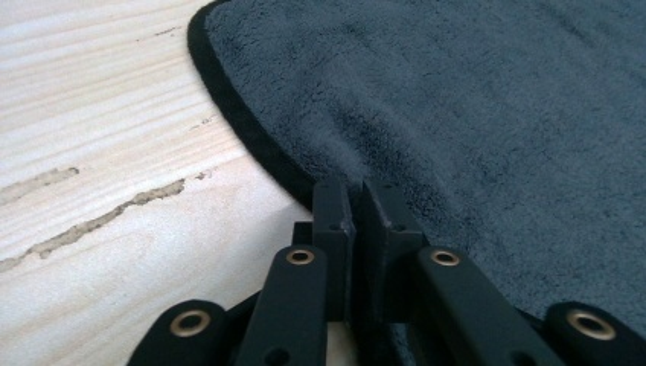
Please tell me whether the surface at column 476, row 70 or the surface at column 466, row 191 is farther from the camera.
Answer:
The surface at column 476, row 70
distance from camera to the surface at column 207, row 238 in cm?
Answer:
About 10.9 centimetres
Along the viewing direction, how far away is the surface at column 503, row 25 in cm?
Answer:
About 18.0 centimetres
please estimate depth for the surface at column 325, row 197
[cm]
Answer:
About 8.9 centimetres
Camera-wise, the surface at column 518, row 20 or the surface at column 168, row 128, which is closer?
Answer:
The surface at column 168, row 128
